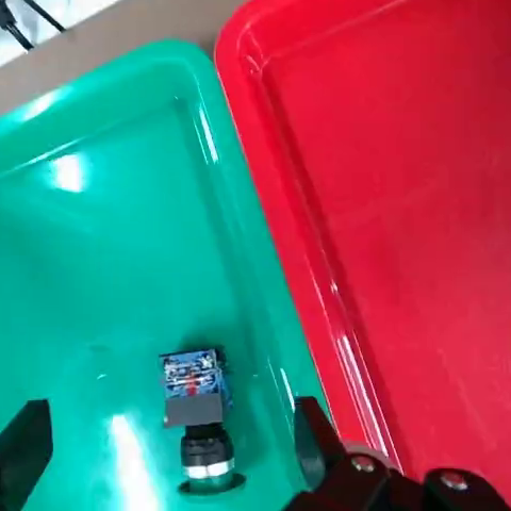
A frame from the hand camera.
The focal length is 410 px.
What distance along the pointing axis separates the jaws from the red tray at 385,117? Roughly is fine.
Still 4 inches.

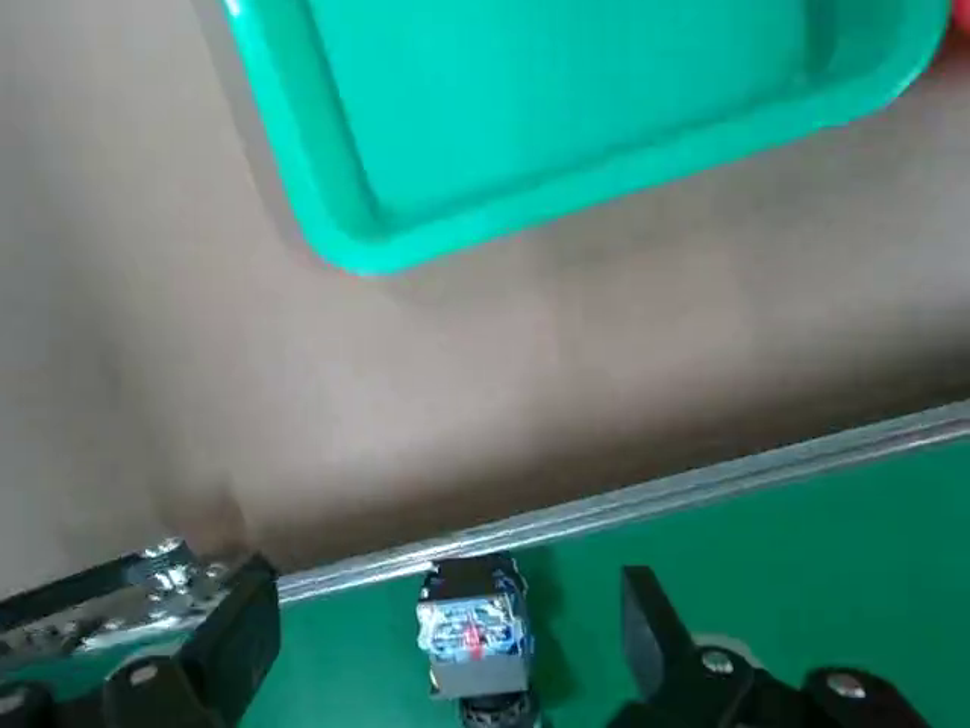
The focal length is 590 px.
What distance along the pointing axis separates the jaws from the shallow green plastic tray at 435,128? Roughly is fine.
Still 5 inches.

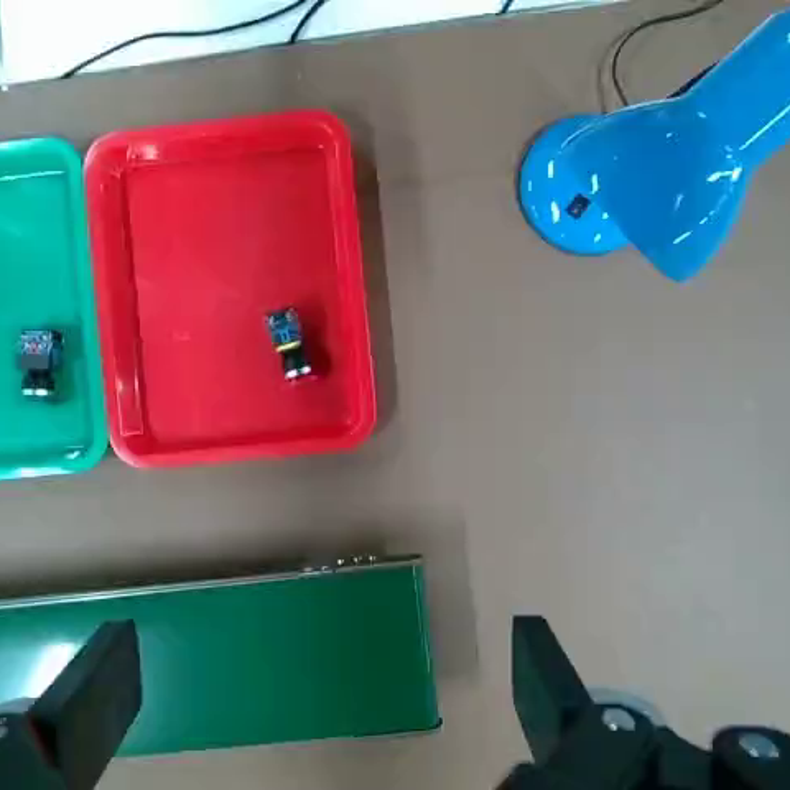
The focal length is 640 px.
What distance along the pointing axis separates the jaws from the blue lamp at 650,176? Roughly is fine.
Still 8 inches.

